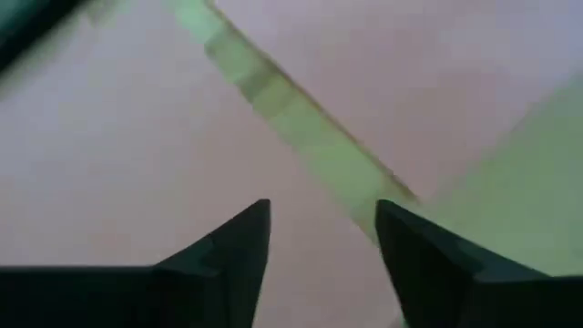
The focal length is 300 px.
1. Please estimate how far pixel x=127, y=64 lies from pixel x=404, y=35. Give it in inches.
8.5 in
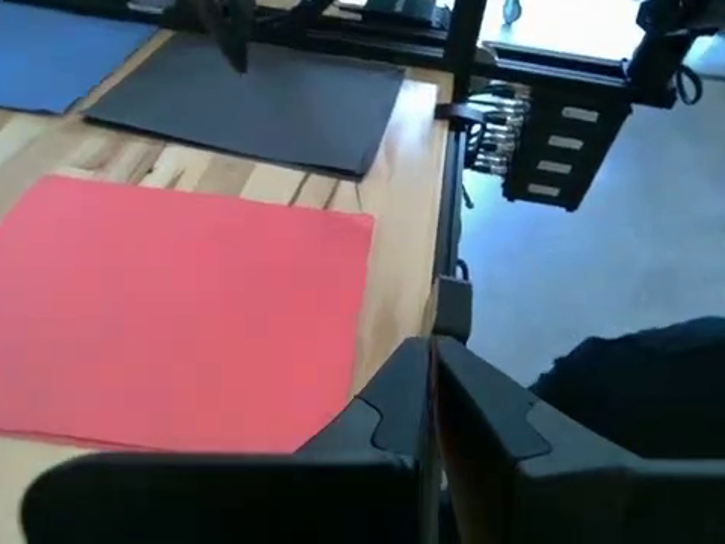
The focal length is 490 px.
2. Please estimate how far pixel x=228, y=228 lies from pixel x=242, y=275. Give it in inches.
2.2 in
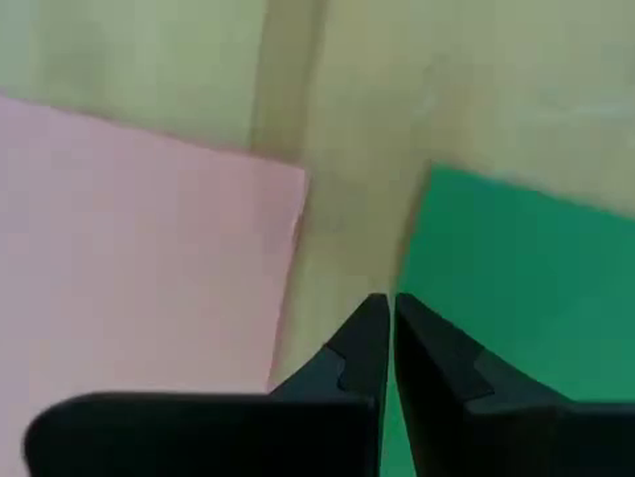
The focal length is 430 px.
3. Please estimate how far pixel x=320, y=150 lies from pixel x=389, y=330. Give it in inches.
2.2 in
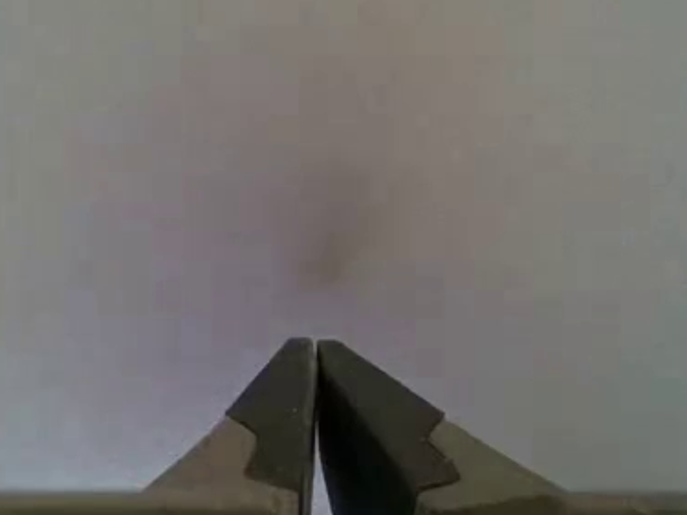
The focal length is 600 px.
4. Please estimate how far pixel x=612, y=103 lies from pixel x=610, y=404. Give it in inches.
2.5 in
